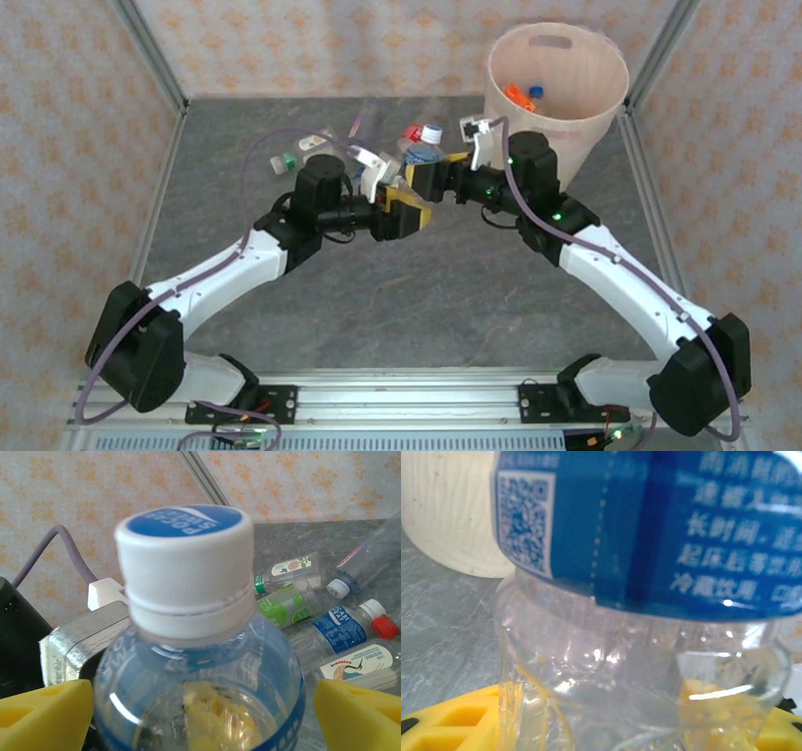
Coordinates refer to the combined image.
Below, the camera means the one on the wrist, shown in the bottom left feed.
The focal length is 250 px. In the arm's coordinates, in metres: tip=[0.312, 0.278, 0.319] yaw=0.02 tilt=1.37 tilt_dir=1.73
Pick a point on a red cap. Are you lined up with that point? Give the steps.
Red cap: at (385, 627)
Going straight down, the gripper lands at: (203, 690)
Offset right in the image ≈ 0.113 m
Offset up in the image ≈ 0.168 m
Image right, in the arm's axes = (cos(yaw), sin(yaw)) = (cos(0.02), sin(0.02)) = (1.000, 0.020)
Image up, in the arm's axes = (-sin(yaw), cos(yaw)) = (-0.020, 1.000)
Move = offset right × image right + offset up × image up = 0.113 × (1.000, 0.020) + 0.168 × (-0.020, 1.000) = (0.110, 0.170) m
New position = tip + move = (0.312, 0.278) + (0.110, 0.170) = (0.422, 0.448) m
Length of the move = √(0.110² + 0.170²) = 0.202 m
Lined up (within 0.02 m)? 0.202 ≥ 0.02, so no
